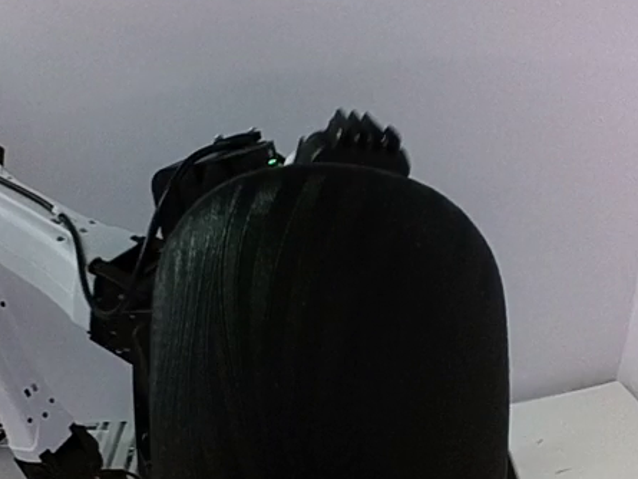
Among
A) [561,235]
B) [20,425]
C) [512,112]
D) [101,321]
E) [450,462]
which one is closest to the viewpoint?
[450,462]

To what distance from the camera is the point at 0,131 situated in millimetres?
512

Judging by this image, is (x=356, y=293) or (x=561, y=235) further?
(x=561, y=235)

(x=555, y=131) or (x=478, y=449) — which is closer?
(x=478, y=449)

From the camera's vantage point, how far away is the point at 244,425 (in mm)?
65

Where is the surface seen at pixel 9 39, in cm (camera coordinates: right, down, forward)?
(-36.6, -24.7, 47.9)

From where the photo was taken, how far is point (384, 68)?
53.8 centimetres

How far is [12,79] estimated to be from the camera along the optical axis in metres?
0.495

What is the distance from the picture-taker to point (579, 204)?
2.019 ft

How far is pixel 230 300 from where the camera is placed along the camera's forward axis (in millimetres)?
69

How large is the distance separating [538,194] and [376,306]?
0.607 metres

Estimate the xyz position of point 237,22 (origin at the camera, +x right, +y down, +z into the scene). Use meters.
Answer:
(-0.089, -0.242, 0.507)

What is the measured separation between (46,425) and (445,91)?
1.864ft

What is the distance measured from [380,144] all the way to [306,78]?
0.401 meters

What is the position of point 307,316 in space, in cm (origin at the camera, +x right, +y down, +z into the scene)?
(-0.2, 1.1, 6.9)

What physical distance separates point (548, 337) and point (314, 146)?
2.123 ft

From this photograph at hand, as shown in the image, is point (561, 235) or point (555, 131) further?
point (561, 235)

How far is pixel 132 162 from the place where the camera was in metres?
0.544

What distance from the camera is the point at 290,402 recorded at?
0.066 metres

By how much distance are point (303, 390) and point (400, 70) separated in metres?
0.531

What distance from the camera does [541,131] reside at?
1.901 feet

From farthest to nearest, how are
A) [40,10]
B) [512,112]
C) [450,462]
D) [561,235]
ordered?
[561,235], [512,112], [40,10], [450,462]
